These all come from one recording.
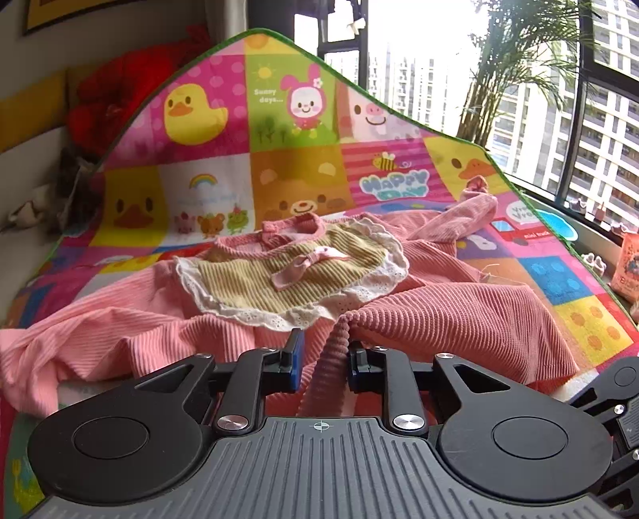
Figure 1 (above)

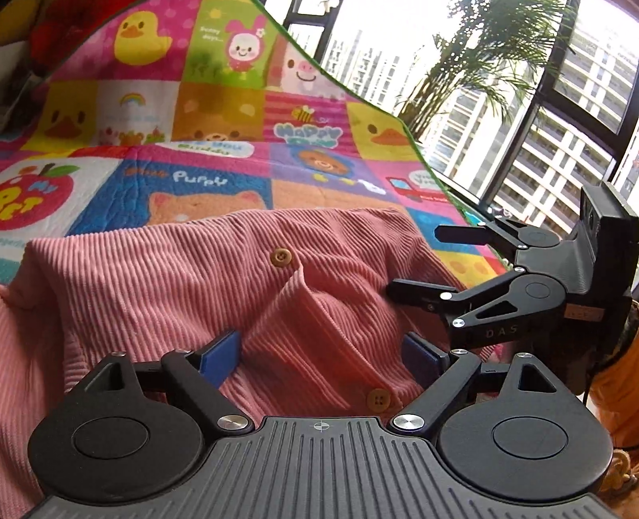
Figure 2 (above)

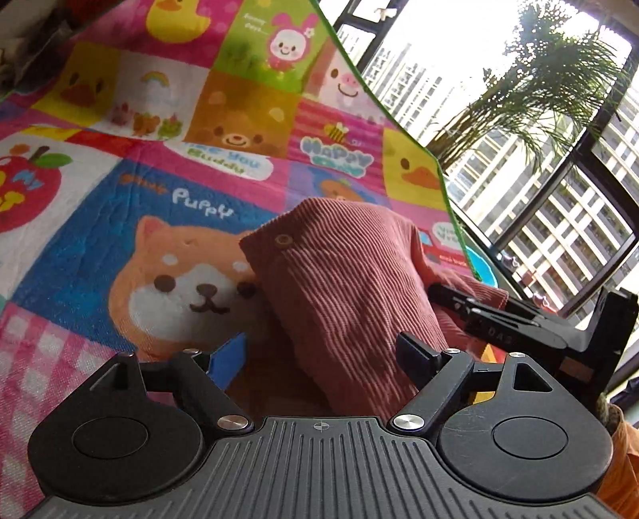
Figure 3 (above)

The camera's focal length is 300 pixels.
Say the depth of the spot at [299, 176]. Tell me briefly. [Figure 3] Close to 40.2 centimetres.
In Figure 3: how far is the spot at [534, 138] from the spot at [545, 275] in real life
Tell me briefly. I'd say 96.3 centimetres.
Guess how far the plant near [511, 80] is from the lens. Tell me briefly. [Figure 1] 127.2 centimetres from the camera.
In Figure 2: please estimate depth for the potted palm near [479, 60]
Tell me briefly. Approximately 133.4 centimetres.
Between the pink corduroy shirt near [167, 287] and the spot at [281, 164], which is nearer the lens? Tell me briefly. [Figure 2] Closer: the pink corduroy shirt near [167, 287]
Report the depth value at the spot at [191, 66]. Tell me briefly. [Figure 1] Around 42.1 centimetres.
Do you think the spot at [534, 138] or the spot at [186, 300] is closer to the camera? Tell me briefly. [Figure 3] The spot at [186, 300] is nearer.
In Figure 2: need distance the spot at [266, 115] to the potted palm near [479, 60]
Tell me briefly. I'd say 162.3 centimetres.
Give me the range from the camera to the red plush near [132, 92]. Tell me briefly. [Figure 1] I'd say 67.8 centimetres.
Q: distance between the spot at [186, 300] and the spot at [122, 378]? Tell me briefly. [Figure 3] Close to 12.3 centimetres.
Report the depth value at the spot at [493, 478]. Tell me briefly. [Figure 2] 3.9 centimetres, roughly.
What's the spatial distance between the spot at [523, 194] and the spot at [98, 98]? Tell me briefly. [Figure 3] They're about 225.5 centimetres apart.
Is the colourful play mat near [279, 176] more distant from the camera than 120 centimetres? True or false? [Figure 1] false
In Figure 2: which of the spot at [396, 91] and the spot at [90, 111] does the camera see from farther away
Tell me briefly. I'd go with the spot at [396, 91].
